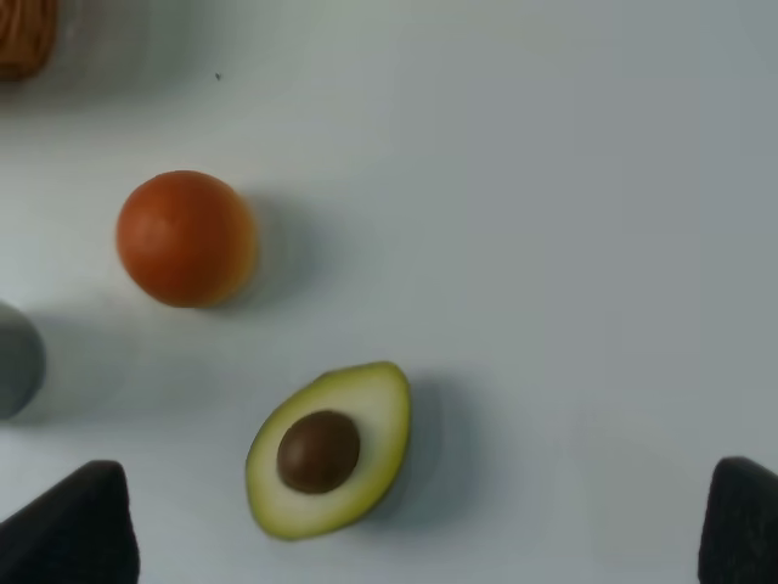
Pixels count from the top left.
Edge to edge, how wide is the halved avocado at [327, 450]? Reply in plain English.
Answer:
Measured across, the halved avocado at [327, 450] comes to 2.5 inches.
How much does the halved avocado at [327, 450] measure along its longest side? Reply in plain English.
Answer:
A ruler laid along the halved avocado at [327, 450] would read about 3.5 inches.
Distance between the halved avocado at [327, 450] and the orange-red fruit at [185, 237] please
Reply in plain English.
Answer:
The estimated distance from the orange-red fruit at [185, 237] to the halved avocado at [327, 450] is 4.5 inches.
